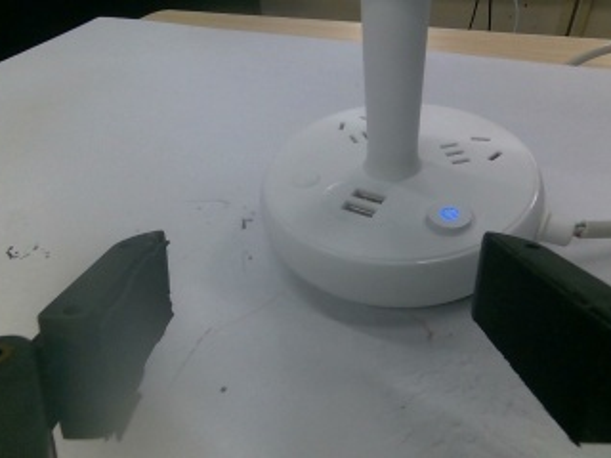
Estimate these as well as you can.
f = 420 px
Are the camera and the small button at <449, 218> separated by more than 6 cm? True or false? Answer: True.
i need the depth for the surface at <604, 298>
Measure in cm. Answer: Looks like 7.1 cm.
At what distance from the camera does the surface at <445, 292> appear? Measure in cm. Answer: The camera is 14.8 cm from the surface at <445, 292>.
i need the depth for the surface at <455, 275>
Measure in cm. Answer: Around 14.4 cm.
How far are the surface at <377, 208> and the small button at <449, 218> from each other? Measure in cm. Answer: About 2.6 cm apart.
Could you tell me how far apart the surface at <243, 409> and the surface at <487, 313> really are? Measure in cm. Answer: Roughly 8.7 cm.
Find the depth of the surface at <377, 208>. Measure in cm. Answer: 16.1 cm from the camera.
